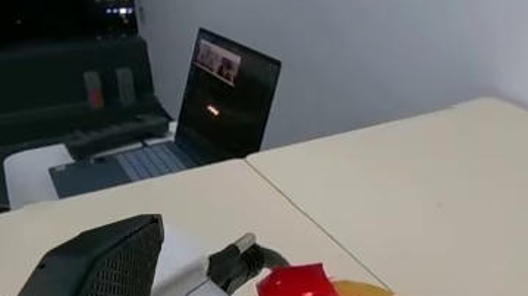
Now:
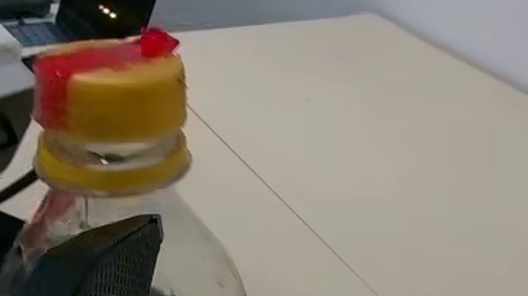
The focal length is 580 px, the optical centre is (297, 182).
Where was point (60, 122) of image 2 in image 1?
moved
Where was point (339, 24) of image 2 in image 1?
[457, 113]
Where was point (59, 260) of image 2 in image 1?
on the gripper
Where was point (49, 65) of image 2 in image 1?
moved
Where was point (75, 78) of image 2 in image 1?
moved
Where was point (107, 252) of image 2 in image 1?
on the gripper
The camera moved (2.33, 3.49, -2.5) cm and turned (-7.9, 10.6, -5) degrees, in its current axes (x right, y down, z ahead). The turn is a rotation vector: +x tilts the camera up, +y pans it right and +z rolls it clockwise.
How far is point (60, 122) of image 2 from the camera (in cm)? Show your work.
Same point in image 1: it moved, so can't triangulate
Depth by eye ~ 10.6 cm
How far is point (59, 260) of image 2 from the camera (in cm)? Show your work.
Same point in image 1: it moves with the camera, so can't triangulate
Depth by eye ~ 7.6 cm
